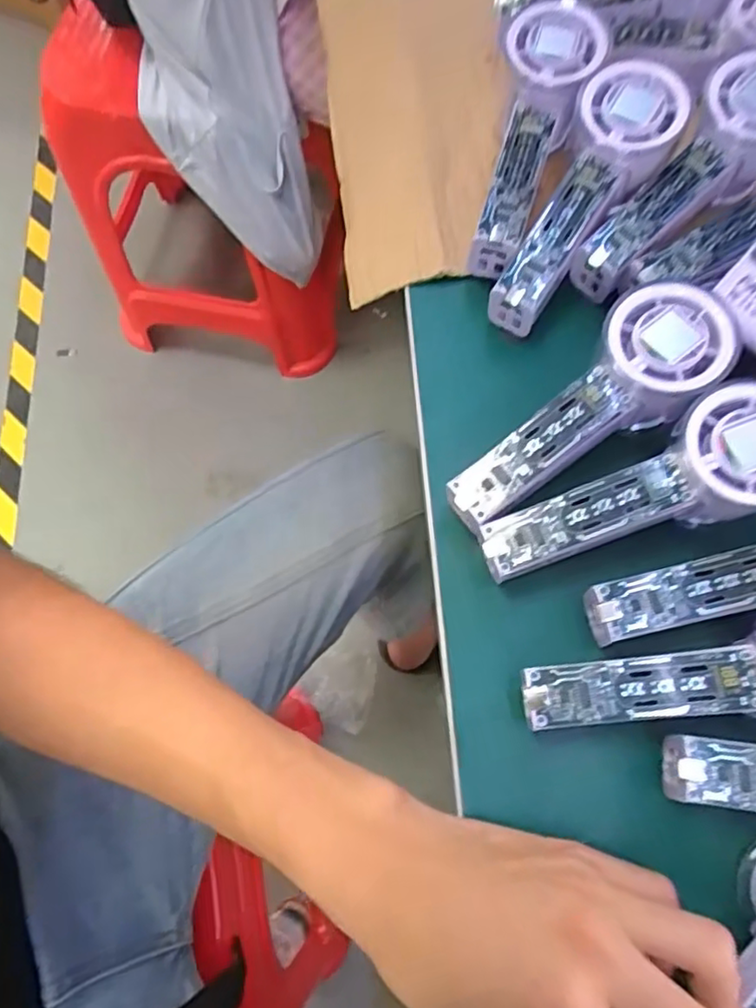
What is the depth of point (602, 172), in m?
0.34
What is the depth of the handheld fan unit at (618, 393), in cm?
31.1
